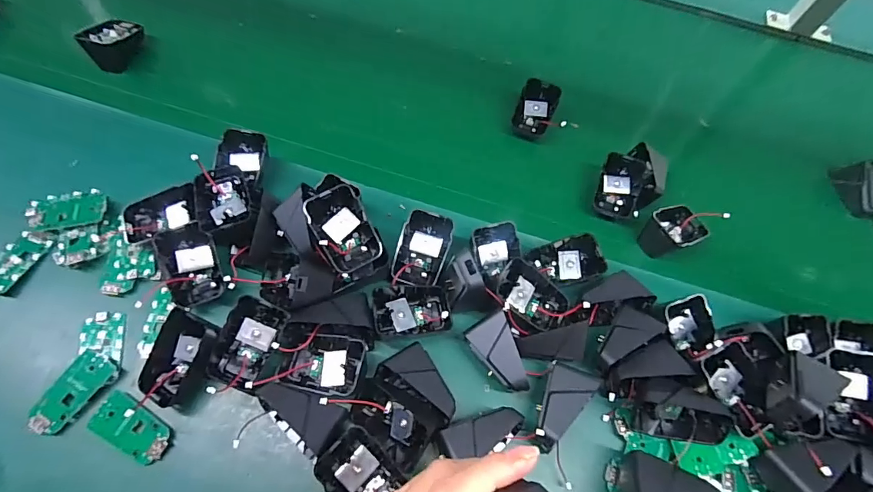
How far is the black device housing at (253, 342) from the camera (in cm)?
34.6
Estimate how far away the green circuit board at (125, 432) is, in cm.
32.6
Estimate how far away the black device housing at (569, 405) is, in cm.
34.1
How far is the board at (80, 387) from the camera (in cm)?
33.4
